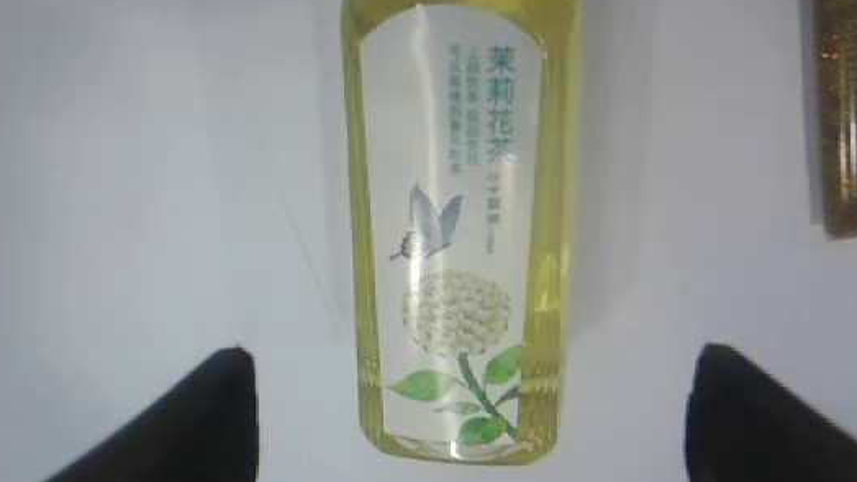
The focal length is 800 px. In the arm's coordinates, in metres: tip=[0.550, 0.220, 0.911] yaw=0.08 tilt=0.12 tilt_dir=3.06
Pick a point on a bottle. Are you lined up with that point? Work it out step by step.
Bottle: at (461, 4)
Spot straight below the gripper: (507, 204)
Gap right in the image ≈ -0.012 m
Gap up in the image ≈ 0.048 m
Image right, in the arm's axes = (cos(yaw), sin(yaw)) = (cos(0.08), sin(0.08)) = (0.997, 0.080)
Image up, in the arm's axes = (-sin(yaw), cos(yaw)) = (-0.080, 0.997)
Move = gap right × image right + gap up × image up = -0.012 × (0.997, 0.080) + 0.048 × (-0.080, 0.997) = (-0.016, 0.047) m
Goal = tip + move = (0.550, 0.220) + (-0.016, 0.047) = (0.534, 0.267) m
Distance to move = √((-0.016)² + 0.047²) = 0.050 m
Lined up (within 0.02 m)? 0.050 ≥ 0.02, so no
